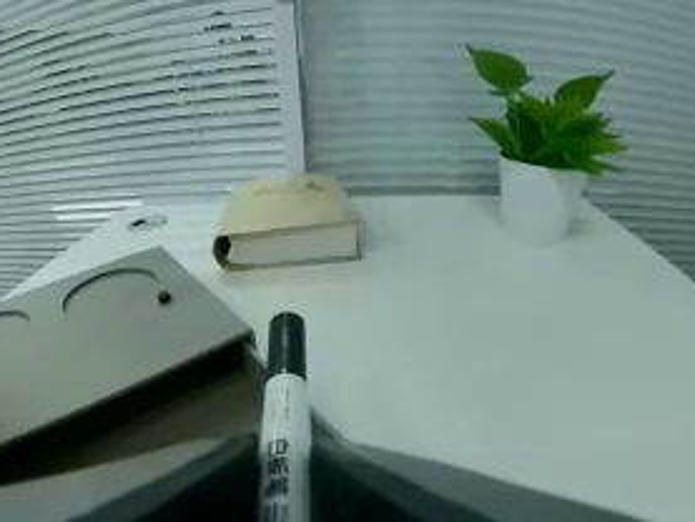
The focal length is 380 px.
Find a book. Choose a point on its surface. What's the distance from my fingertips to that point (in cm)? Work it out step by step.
Where the fingertips would meet: pixel (276, 437), depth ~ 10.7 cm
Book: pixel (287, 219), depth ~ 40.5 cm
Forward = object depth - fingertip depth = 40.5 - 10.7 = 29.8 cm
Right of the fingertips ~ -0.7 cm
Down from the fingertips ~ -9.6 cm
Straight-line distance = sqrt(forward**2 + right**2 + down**2) = sqrt(29.8**2 + (-0.7)**2 + (-9.6)**2) = 31.3 cm
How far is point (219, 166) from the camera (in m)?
0.620
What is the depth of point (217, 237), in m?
0.391
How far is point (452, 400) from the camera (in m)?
0.228
